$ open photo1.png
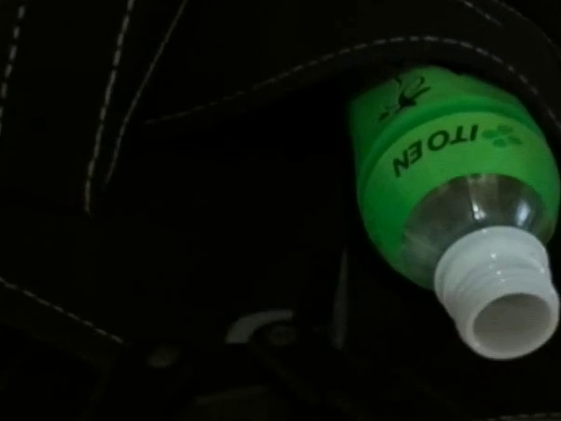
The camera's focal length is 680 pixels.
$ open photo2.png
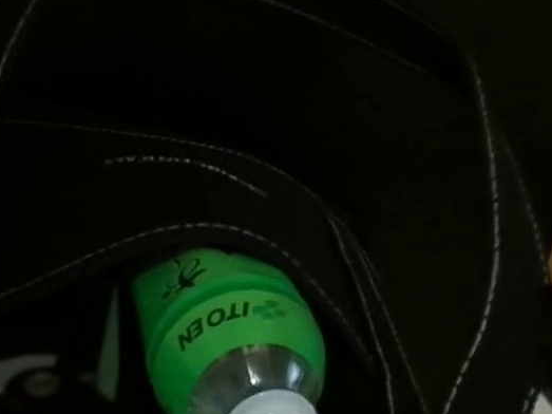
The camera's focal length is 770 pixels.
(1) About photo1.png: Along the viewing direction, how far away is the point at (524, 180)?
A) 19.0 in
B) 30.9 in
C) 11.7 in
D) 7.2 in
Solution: D) 7.2 in
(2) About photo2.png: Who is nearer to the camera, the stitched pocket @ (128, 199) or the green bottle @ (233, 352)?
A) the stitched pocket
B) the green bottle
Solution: B) the green bottle
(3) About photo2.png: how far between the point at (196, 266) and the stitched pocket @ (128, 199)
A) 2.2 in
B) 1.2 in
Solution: A) 2.2 in
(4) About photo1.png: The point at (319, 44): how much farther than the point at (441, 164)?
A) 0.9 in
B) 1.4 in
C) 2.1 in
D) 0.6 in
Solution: C) 2.1 in
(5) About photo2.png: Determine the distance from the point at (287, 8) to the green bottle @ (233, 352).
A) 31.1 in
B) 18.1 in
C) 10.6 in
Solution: C) 10.6 in
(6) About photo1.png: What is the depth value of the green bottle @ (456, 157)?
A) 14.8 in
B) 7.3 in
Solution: B) 7.3 in
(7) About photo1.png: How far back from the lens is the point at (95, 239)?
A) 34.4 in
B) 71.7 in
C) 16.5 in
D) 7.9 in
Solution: D) 7.9 in
